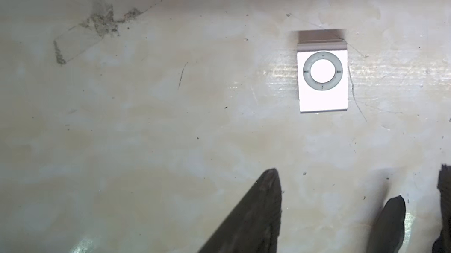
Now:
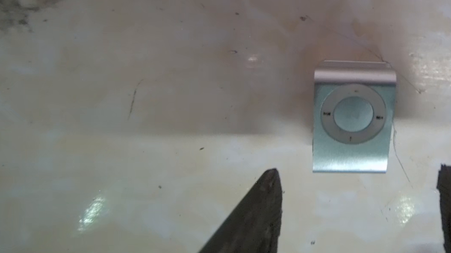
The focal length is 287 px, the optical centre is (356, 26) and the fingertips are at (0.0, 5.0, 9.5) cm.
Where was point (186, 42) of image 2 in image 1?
[215, 35]
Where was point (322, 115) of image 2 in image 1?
[303, 73]
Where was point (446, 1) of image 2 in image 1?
out of view
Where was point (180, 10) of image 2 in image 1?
[212, 15]
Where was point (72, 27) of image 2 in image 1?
[144, 31]
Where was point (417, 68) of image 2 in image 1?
[362, 41]
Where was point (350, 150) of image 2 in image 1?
[323, 95]
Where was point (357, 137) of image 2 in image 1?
[326, 86]
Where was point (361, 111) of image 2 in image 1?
[327, 68]
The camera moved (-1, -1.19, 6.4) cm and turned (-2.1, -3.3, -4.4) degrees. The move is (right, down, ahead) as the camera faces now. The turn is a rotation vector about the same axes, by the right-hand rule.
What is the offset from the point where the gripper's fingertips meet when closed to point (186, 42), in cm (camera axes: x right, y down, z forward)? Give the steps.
Match in image 1: (215, 35)
Lens distortion: small
With the camera's turn undone = (215, 35) rotated by (2.1, 3.3, 4.4) degrees = (235, 14)
Shift in x = 235 − 186 = 49 px
Pixels from centre = 235 − 356 = -121 px
Depth = (focal length × move right − pixels from centre × move ahead) ÷ shift = (287 × (-1) − (-121) × 6.4) ÷ 49 = (-287 − (-774.4)) ÷ 49 = 487.4 ÷ 49 = 9.9 cm
Right of the camera = (x − centre x) × depth ÷ focal length = (186 − 356) × 9.9 ÷ 287 = -5.9 cm
Down from the camera = (y − centre y) × depth ÷ focal length = (42 − 26) × 9.9 ÷ 287 = 0.6 cm
Offset = (right, down, depth) − fingertips = (-5.9, 0.6, 9.9) − (0.0, 5.0, 9.5) = (-5.9, -4.4, 0.4) cm
Between the fingers? no
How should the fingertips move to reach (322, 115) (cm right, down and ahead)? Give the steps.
Match in image 1: (303, 73)
Lens distortion: small
With the camera's turn undone = (303, 73) rotated by (2.1, 3.3, 4.4) degrees = (317, 58)
Shift in y = 58 − 115 = -57 px
Pixels from centre = 58 − 26 = 32 px
Depth = (focal length × move down − pixels from centre × move ahead) ÷ shift = (287 × (-1.19) − 32 × 6.4) ÷ (-57) = (-341.53 − 204.8) ÷ (-57) = -546.33 ÷ (-57) = 9.6 cm
Right of the camera ≈ -1.1 cm
Down from the camera ≈ 2.8 cm
Offset = (right, down, depth) − fingertips = (-1.1, 2.8, 9.6) − (0.0, 5.0, 9.5) = (-1.1, -2.2, 0.1) cm
Between the fingers? no
